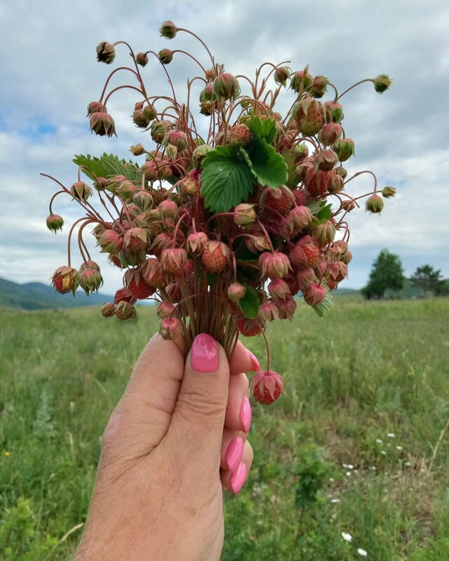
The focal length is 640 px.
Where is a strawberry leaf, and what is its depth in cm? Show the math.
Position in the image: (225, 179)
Endpoints: (224, 212), (226, 146)
Span in the image = √((226 - 224)² + (212 - 146)²) = 66 px
Real span ≈ 2.7 cm
Depth = focal length · real span / span in the image = 640 · 2.7 / 66 = 26.2 cm
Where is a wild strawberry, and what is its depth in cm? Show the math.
Position in the image: (309, 116)
Endpoints: (306, 97), (312, 135)
Span in the image = √((312 - 306)² + (135 - 97)²) = 38 px
Real span ≈ 1.5 cm
Depth = focal length · real span / span in the image = 640 · 1.5 / 38 = 25.3 cm
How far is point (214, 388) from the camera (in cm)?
30.8
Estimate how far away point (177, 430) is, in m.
0.304
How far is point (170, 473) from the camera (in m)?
0.296
